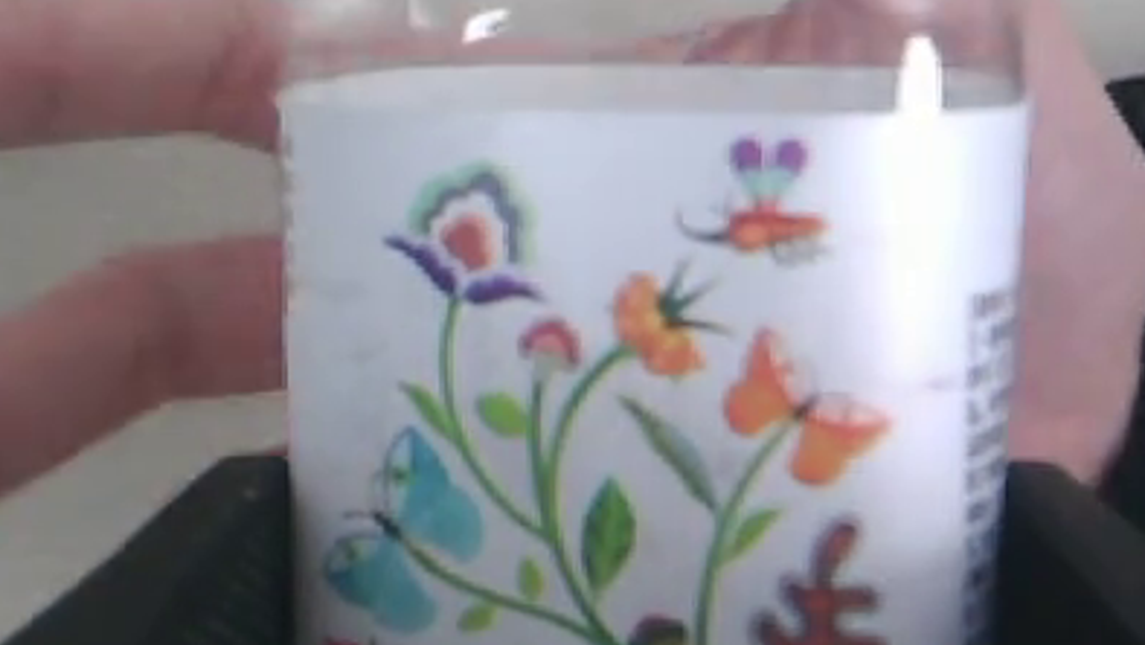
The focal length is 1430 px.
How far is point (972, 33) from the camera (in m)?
0.101
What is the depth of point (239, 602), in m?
0.101
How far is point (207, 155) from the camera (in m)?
0.235
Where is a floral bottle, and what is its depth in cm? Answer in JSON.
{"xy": [658, 108], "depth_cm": 9.4}
